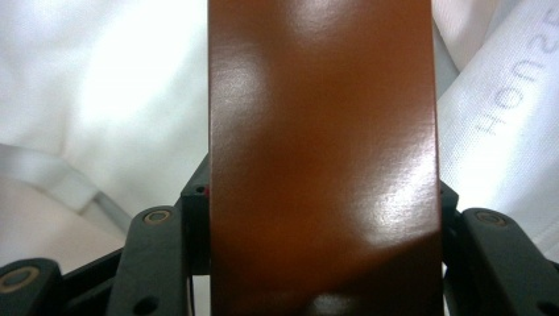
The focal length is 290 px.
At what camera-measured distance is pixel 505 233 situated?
0.219 ft

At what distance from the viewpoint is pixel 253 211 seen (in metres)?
0.070

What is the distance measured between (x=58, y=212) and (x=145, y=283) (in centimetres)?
14.3

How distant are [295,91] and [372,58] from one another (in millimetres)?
21

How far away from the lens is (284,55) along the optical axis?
71 millimetres

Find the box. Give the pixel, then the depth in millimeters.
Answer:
[323, 158], 71 millimeters

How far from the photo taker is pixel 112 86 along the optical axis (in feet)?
0.532

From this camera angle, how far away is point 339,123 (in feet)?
0.233

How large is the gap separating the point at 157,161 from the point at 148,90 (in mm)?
42

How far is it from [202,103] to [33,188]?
0.104m

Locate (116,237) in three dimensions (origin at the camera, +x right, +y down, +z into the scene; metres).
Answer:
(-0.096, 0.047, 0.167)

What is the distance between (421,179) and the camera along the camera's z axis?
0.230 feet

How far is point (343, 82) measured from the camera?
7.1cm

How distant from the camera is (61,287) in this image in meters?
0.061

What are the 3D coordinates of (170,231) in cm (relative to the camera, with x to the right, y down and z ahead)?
(-2.6, 1.7, 6.8)

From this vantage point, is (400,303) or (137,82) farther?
(137,82)

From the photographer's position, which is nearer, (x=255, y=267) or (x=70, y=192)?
(x=255, y=267)
